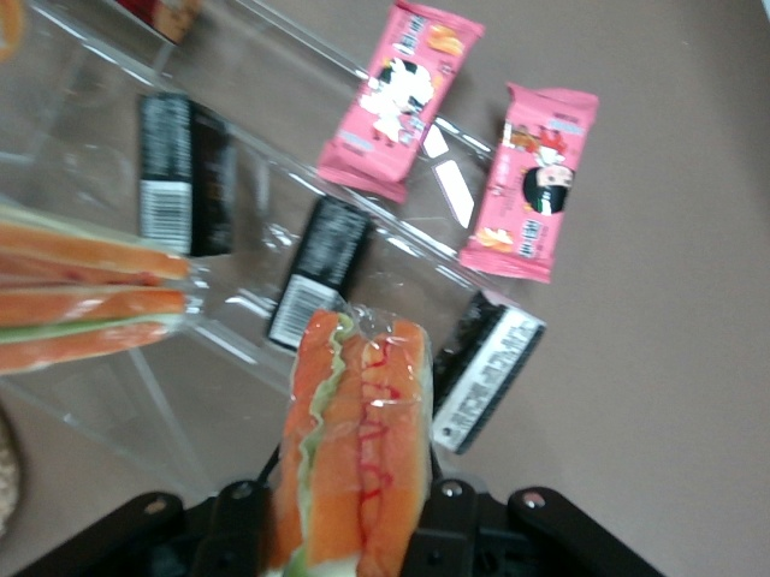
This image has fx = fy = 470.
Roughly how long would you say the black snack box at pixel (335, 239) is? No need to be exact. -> 7 centimetres.
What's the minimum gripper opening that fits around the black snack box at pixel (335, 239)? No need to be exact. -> 3 centimetres.
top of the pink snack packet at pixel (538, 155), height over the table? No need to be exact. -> 7 centimetres.
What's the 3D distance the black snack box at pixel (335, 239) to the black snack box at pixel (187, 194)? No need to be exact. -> 7 centimetres.
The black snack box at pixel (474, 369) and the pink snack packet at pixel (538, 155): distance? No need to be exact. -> 14 centimetres.
